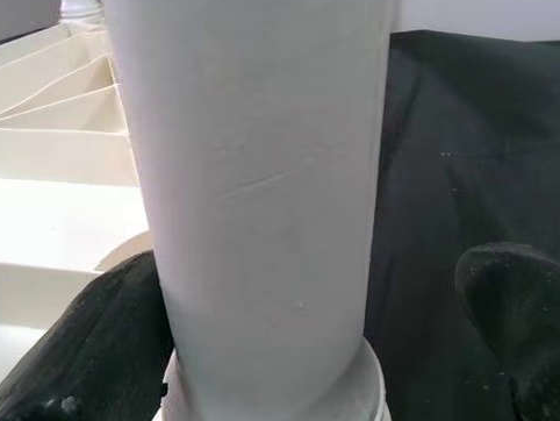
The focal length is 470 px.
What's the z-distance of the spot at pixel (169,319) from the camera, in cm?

8 cm.

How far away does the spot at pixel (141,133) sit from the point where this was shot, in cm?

7 cm.

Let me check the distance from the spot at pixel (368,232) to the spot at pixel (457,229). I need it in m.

0.17 m.

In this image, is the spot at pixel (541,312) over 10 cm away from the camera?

No.

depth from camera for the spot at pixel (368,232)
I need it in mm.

75 mm.

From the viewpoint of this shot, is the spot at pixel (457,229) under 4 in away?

No.

